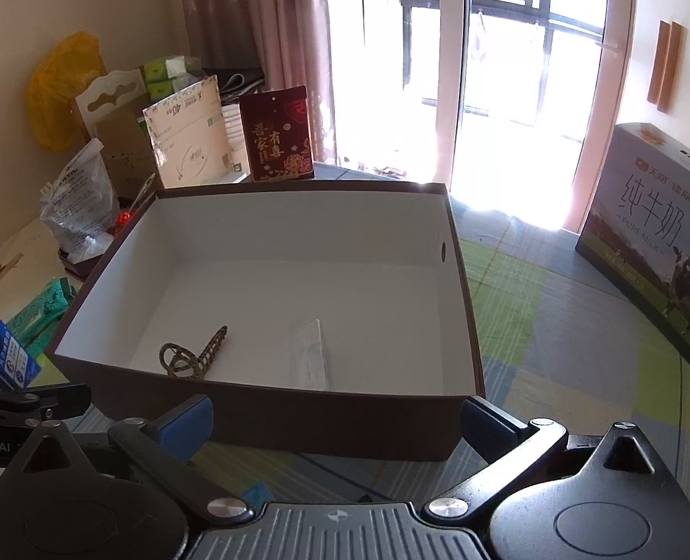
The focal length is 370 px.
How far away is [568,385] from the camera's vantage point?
33.4 cm

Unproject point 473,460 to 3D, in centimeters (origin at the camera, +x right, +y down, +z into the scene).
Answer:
(11.3, 15.5, 29.0)

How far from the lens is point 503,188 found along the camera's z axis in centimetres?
160.4

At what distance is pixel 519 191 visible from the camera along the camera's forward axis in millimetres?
1569

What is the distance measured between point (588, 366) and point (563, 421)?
8.1 centimetres

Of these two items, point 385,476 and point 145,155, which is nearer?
point 385,476

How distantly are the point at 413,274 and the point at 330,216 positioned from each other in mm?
119

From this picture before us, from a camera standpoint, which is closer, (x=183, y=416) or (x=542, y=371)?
(x=183, y=416)

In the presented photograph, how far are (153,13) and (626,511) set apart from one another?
214.6 cm

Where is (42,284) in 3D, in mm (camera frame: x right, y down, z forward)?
(-956, -6, 923)

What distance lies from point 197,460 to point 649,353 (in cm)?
52.1

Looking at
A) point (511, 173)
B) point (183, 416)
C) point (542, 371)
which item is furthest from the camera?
point (511, 173)

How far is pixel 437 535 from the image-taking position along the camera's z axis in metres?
0.05

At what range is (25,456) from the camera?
0.06 meters

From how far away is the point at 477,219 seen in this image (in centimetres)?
54.4

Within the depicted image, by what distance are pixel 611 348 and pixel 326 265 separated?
0.36m

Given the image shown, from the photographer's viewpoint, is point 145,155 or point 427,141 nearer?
point 145,155

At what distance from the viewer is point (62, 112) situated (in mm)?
1040

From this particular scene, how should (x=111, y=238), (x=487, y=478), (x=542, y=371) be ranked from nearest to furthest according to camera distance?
(x=487, y=478)
(x=542, y=371)
(x=111, y=238)

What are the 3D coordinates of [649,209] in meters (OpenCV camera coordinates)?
(0.365, -0.093, 0.341)

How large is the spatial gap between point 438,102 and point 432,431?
5.056ft

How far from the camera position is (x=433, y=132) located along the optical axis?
1.57m

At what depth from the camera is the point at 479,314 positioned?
1.346ft
